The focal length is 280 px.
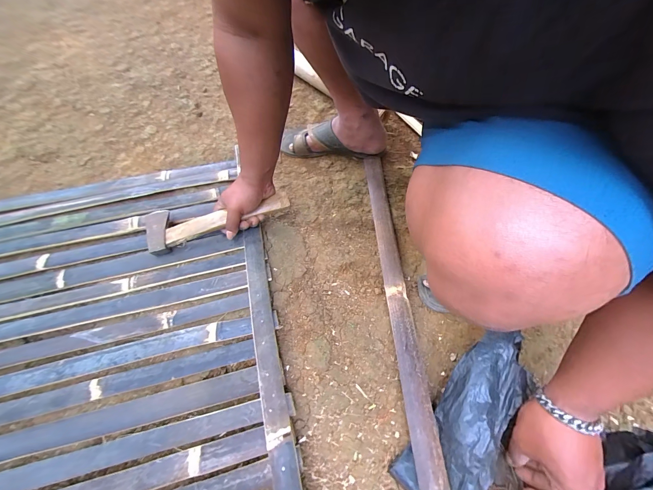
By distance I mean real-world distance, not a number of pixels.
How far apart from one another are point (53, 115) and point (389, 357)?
3.412ft

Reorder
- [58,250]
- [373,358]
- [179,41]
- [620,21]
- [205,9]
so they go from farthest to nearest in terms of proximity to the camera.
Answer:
[205,9]
[179,41]
[58,250]
[373,358]
[620,21]

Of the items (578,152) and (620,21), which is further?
(578,152)

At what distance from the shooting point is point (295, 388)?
1.375 ft

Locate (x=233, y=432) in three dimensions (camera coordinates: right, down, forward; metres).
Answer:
(-0.127, 0.256, 0.381)

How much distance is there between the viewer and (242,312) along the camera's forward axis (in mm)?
468

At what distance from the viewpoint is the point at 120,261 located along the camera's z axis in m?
0.518

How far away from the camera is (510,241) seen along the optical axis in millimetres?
162

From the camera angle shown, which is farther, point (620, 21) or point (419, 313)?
point (419, 313)

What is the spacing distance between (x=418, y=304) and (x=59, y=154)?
0.898 metres

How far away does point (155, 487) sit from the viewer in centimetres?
34.2

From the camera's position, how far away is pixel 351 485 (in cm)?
35.9

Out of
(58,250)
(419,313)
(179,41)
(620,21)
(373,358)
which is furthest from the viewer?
(179,41)

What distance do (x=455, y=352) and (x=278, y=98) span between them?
0.476m

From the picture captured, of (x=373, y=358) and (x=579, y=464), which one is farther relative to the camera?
(x=373, y=358)

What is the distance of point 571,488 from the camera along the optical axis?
296 millimetres

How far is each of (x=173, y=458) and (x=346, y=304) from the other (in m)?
0.317

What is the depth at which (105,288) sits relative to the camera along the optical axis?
19.21 inches

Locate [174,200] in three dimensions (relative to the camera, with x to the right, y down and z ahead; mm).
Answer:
(-321, -94, 590)

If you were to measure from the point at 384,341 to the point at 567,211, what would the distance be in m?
0.353

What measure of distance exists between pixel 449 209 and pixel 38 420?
23.32 inches

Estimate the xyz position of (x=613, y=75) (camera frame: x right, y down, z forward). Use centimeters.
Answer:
(12.6, -7.4, 12.3)

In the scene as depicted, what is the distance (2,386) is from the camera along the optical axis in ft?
1.335
